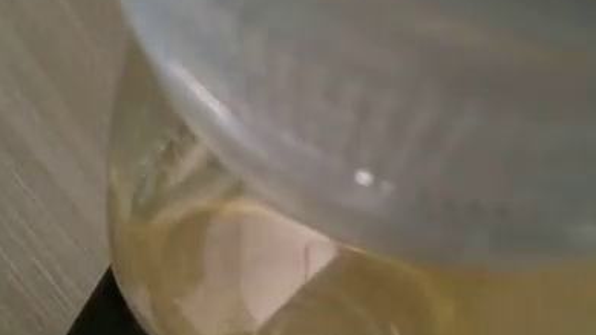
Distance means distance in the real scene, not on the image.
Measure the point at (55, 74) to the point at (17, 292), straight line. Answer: Roughly 15.7 cm in a straight line.
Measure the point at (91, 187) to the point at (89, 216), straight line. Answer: Roughly 2.1 cm in a straight line.
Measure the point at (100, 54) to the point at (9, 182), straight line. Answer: Roughly 11.8 cm in a straight line.
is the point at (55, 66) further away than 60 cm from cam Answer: No
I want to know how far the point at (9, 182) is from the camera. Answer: 33.6 cm.
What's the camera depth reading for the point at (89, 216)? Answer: Its depth is about 35.6 cm.
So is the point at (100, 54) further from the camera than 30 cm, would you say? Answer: Yes
